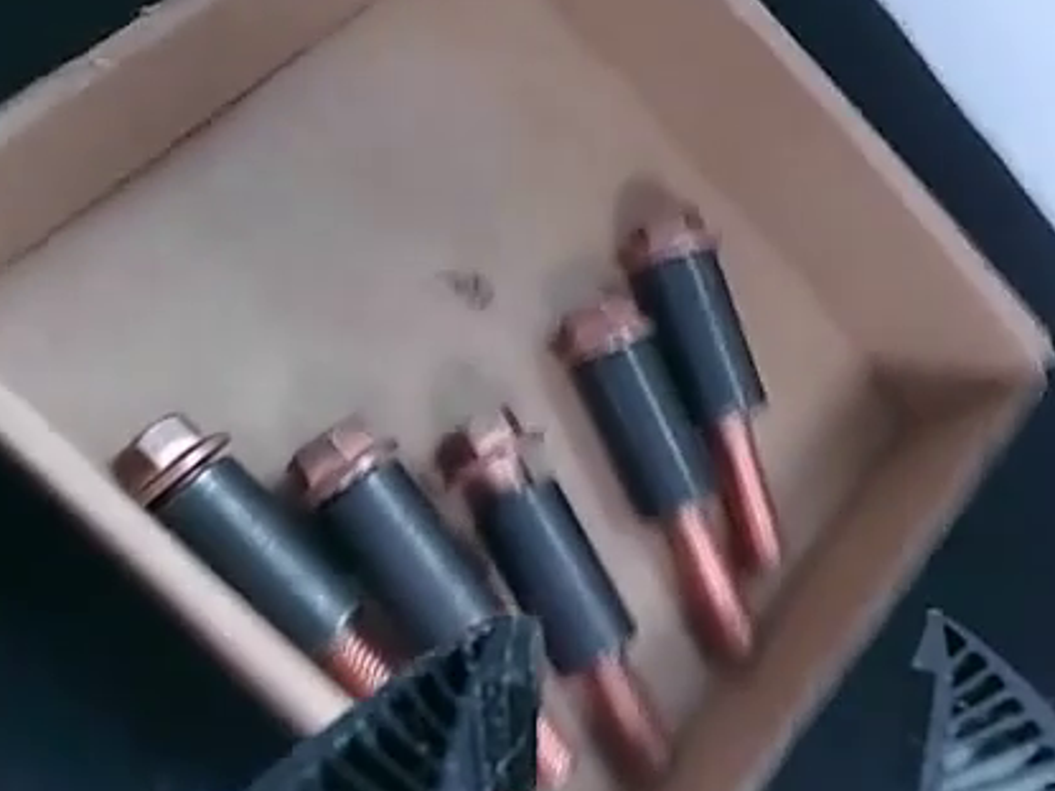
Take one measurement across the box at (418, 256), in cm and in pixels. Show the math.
Actual size ≈ 17.2 cm
Edge pixels: (159, 5), (843, 666)
Apparent size = √((843 − 159)² + (666 − 5)²) = 951 px
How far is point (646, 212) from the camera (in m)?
0.271
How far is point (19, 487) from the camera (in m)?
0.209
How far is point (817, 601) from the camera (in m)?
0.251
